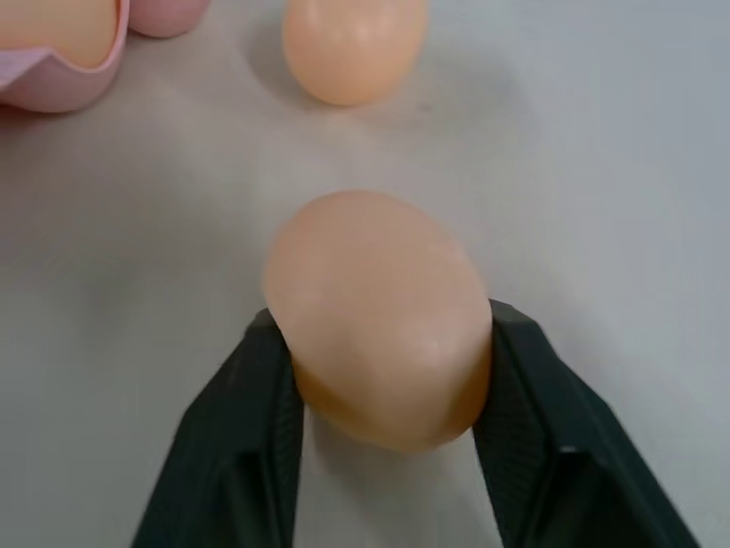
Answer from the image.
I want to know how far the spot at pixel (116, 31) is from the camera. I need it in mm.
114 mm.
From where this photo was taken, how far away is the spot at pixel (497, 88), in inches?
5.9 in.
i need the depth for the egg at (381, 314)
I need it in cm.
6.9 cm.
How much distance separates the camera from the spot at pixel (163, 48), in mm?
146 mm.
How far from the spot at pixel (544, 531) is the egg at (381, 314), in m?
0.039 m.
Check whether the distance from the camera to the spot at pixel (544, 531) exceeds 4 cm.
Yep.
